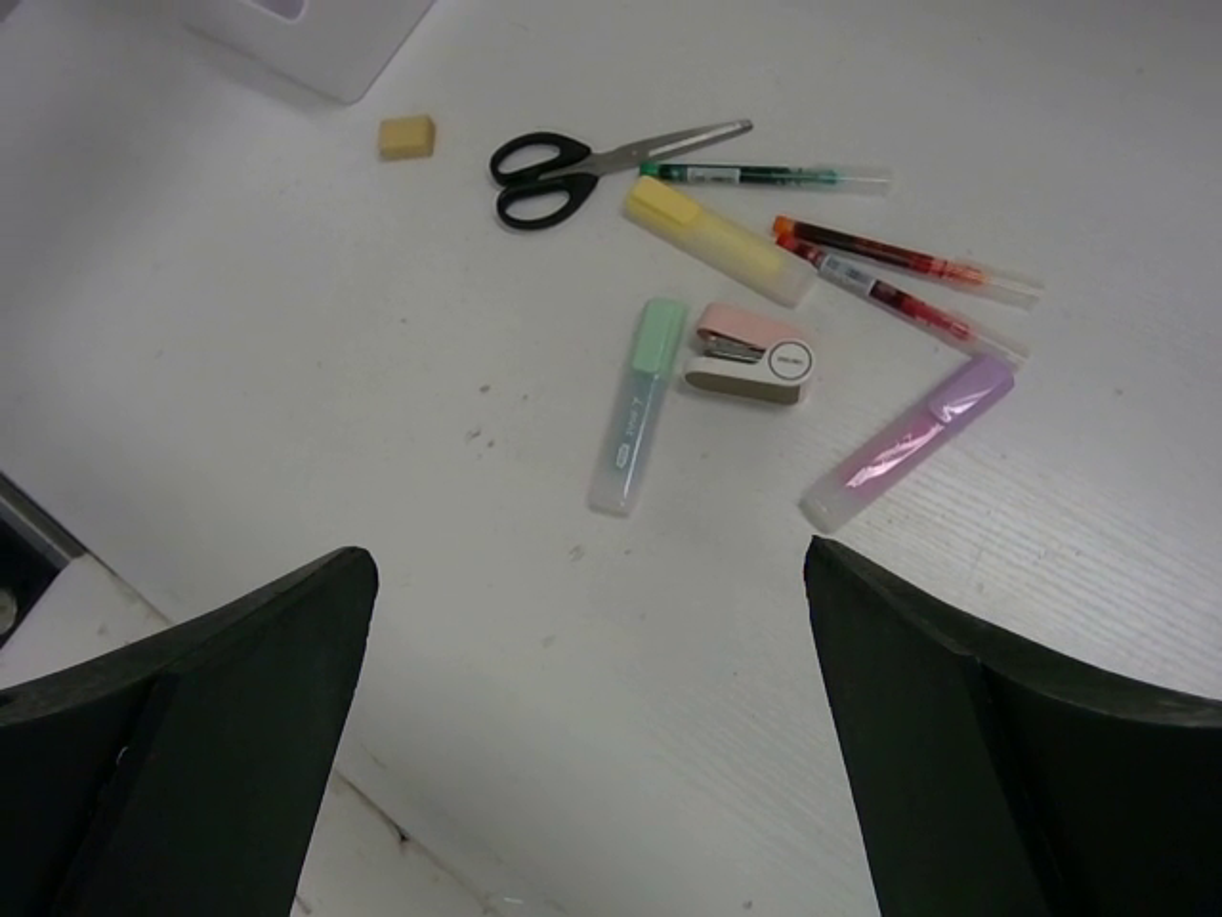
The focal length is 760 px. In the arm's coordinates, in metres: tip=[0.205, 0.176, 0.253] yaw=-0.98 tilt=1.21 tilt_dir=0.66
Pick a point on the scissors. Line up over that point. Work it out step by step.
Scissors: at (573, 172)
Going straight down, the gripper lands at: (688, 657)
Gap right in the picture ≈ -0.056 m
Gap up in the picture ≈ 0.279 m
Picture right, in the arm's axes = (cos(yaw), sin(yaw)) = (cos(-0.98), sin(-0.98)) = (0.557, -0.830)
Picture up, in the arm's axes = (-sin(yaw), cos(yaw)) = (0.830, 0.557)
Move = gap right * picture right + gap up * picture up = -0.056 * (0.557, -0.830) + 0.279 * (0.830, 0.557) = (0.200, 0.202) m
Target = tip + move = (0.205, 0.176) + (0.200, 0.202) = (0.405, 0.378) m
Length of the move = sqrt(0.200^2 + 0.202^2) = 0.284 m
Already lined up (within 0.02 m)? 0.284 >= 0.02, so no
